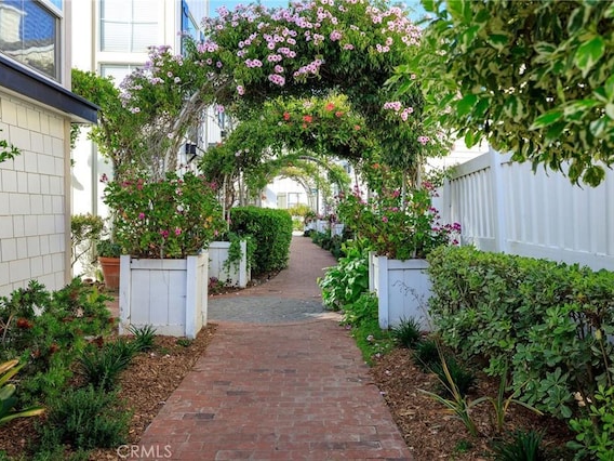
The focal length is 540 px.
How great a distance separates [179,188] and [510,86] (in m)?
5.30

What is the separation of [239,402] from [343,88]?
476 centimetres

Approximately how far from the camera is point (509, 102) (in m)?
1.63

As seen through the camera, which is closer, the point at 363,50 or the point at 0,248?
the point at 0,248

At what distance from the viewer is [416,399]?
4231 millimetres

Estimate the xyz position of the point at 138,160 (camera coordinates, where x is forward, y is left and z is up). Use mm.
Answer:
(8396, 2575, 1069)

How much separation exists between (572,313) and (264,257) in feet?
34.6

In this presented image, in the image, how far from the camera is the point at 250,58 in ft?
23.4

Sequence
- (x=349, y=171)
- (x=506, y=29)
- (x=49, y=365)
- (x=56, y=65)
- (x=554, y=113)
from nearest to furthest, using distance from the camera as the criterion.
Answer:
(x=554, y=113) → (x=506, y=29) → (x=49, y=365) → (x=56, y=65) → (x=349, y=171)

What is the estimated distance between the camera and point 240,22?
7270 millimetres

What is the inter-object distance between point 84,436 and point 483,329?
276cm

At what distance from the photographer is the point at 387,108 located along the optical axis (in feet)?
22.9

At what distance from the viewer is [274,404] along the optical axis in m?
4.24

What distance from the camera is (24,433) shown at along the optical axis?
11.1 feet

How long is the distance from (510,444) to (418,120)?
16.3ft

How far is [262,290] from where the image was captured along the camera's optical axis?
11.3 meters

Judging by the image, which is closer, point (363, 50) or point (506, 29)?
point (506, 29)

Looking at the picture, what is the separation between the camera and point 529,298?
3.25 meters

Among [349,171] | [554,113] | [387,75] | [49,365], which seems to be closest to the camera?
[554,113]

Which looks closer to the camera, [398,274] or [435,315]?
[435,315]

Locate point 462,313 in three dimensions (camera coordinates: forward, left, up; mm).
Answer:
(4384, -1263, -673)

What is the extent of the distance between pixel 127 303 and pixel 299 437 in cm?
349

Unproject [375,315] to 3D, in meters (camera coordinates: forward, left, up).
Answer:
(7.07, -0.90, -1.11)
